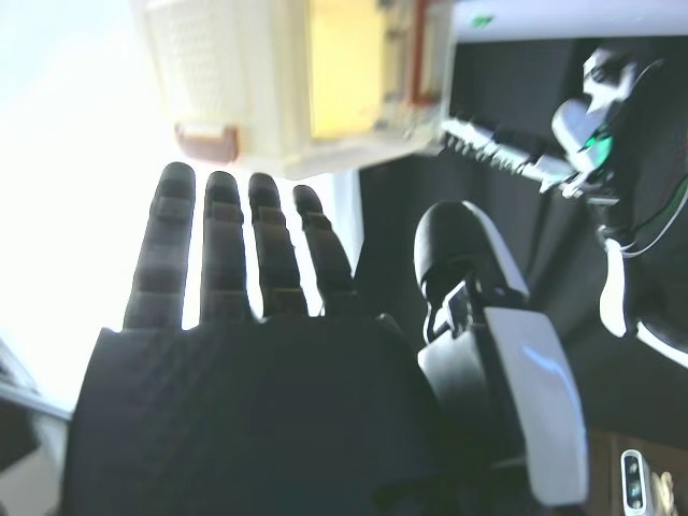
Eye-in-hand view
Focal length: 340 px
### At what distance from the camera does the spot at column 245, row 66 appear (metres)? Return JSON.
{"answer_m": 0.211}

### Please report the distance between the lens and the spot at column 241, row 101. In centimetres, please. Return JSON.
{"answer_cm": 22.4}

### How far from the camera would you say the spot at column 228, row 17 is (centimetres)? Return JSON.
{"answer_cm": 20.3}

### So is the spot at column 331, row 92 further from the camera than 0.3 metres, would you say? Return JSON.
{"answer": false}

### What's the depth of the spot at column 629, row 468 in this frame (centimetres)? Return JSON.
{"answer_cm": 34.1}

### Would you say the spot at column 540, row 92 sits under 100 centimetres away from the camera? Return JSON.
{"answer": true}

